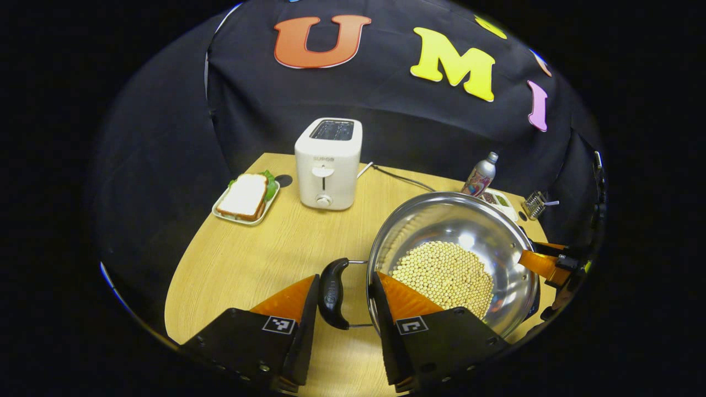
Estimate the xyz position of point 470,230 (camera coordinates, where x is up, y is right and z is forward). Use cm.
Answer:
(-5.2, 19.2, 23.4)

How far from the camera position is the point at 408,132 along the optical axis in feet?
1.83

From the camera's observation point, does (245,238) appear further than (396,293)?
Yes

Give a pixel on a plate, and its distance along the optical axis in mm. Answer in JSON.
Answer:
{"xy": [238, 220], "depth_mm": 316}

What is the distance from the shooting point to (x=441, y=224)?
0.24 meters

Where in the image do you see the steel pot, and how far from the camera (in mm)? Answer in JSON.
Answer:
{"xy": [469, 220], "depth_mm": 231}

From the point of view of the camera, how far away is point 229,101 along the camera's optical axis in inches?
16.79

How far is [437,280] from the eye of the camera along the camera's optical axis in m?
0.20

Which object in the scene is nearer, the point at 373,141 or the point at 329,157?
the point at 329,157

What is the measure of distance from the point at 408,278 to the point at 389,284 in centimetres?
10.1

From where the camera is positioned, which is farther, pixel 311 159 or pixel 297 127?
pixel 297 127

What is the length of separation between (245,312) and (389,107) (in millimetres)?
638

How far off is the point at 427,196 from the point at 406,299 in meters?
0.16

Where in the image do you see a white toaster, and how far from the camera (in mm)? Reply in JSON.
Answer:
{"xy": [328, 162], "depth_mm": 291}

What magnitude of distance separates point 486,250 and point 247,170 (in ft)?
2.09

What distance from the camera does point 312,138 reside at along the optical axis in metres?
0.31

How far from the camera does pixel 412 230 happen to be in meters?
0.22

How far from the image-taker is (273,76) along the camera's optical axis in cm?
39.6

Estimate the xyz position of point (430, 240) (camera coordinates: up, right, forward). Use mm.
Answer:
(-67, 121, 246)

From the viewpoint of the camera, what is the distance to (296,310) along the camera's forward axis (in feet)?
0.28
